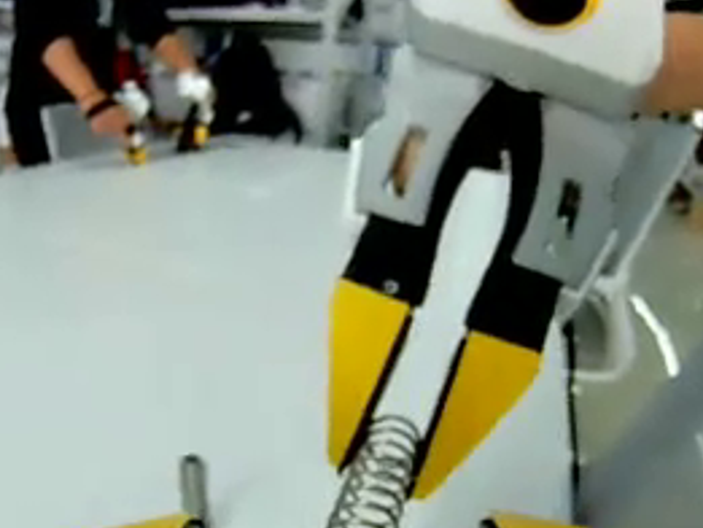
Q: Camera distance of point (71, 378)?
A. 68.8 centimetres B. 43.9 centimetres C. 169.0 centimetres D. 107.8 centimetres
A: B
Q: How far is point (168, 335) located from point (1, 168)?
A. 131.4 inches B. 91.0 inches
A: B
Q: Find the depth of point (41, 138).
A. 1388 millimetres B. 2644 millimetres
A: A
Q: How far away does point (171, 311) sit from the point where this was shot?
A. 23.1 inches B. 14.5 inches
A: A
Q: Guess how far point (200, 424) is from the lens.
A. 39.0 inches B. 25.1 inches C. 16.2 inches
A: C
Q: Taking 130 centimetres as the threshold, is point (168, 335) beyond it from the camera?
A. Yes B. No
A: B
